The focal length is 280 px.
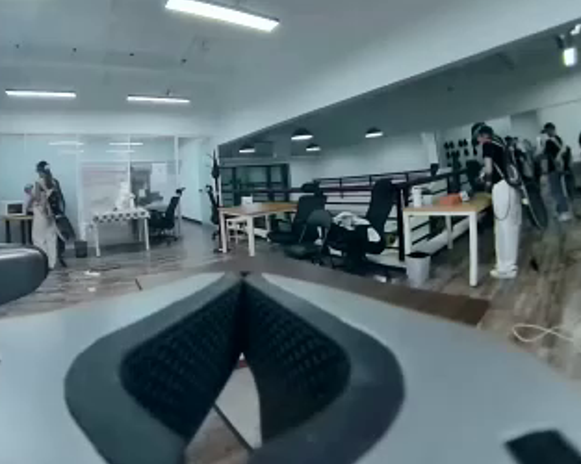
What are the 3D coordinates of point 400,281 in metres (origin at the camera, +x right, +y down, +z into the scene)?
(1.112, 0.530, 2.962)

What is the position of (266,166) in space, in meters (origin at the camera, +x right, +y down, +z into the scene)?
(-0.494, -1.370, 5.828)

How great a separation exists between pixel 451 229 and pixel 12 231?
702.5 cm

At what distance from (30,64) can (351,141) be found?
6.434 metres

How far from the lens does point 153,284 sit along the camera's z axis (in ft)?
3.894

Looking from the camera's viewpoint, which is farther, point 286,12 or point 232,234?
point 232,234

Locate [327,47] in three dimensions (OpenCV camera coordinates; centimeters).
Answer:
(56.9, -235.3, 315.1)

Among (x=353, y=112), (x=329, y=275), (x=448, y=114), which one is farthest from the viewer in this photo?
(x=353, y=112)

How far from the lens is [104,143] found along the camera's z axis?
4.635 meters

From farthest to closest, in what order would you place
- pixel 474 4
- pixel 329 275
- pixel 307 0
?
pixel 307 0 → pixel 474 4 → pixel 329 275

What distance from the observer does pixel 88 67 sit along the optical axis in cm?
361.7

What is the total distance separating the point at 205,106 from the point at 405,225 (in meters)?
4.843

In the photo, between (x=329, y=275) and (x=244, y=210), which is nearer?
(x=329, y=275)

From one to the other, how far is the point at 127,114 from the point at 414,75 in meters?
5.199

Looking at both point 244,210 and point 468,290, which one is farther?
point 244,210

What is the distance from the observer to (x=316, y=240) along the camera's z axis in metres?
3.627

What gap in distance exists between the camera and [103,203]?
4.780 meters

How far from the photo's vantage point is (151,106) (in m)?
4.925

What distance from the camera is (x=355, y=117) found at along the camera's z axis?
209.72 inches

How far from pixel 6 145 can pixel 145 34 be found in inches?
144.02

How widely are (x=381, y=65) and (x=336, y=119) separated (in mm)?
2835

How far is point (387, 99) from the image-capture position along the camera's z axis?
4829mm

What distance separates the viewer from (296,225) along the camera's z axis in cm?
362.7
